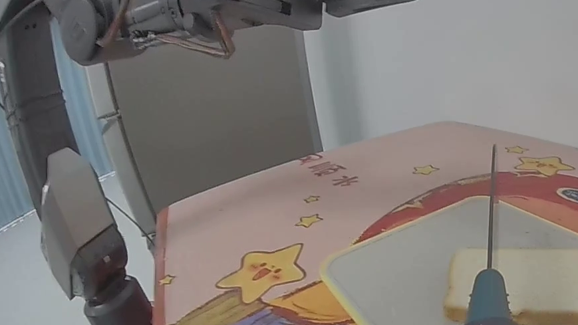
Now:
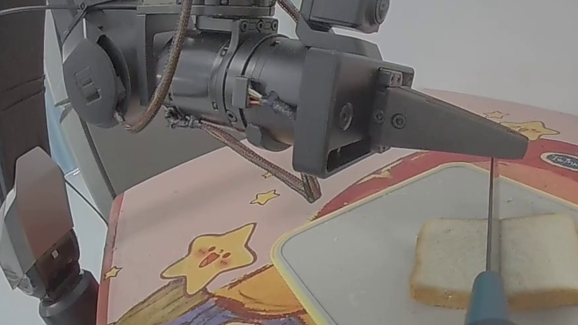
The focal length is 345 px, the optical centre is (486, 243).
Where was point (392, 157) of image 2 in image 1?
[423, 189]
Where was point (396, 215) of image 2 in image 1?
[428, 242]
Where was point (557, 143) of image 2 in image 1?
[572, 179]
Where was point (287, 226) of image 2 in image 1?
[332, 248]
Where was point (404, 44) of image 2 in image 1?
[431, 78]
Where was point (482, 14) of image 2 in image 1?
[505, 54]
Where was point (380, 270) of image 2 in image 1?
[416, 289]
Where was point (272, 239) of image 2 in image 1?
[319, 259]
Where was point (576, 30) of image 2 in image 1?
out of view
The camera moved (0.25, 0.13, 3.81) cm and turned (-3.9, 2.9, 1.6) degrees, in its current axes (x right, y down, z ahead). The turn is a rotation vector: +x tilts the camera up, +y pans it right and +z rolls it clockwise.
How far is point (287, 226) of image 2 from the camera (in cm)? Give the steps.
Match in image 1: (332, 248)
Lens distortion: too large to triangulate
Estimated depth ≈ 24.0 cm
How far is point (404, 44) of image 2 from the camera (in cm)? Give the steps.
Match in image 1: (431, 78)
Lens distortion: too large to triangulate
Estimated depth ≈ 60.2 cm
